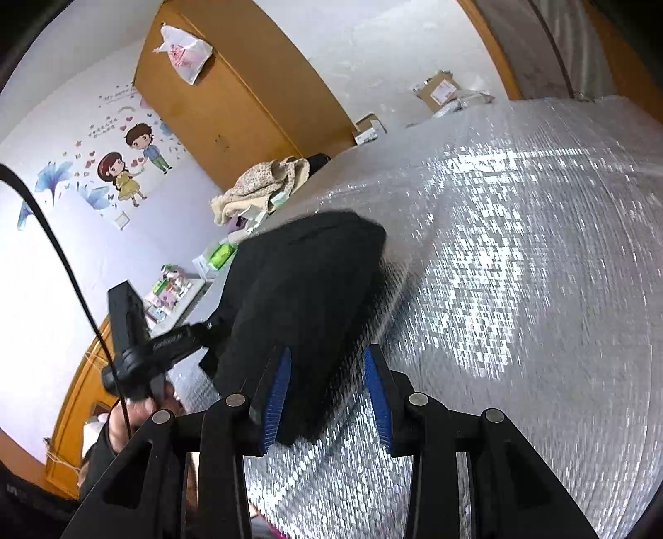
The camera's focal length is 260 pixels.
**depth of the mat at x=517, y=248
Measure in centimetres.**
15.9 centimetres

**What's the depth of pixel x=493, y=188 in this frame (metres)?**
0.217 metres

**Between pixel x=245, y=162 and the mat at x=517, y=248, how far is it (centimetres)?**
143.8 centimetres

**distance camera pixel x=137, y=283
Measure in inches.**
48.7 inches

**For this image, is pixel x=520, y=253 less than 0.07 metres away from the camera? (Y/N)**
N

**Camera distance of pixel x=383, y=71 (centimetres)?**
99.7 centimetres

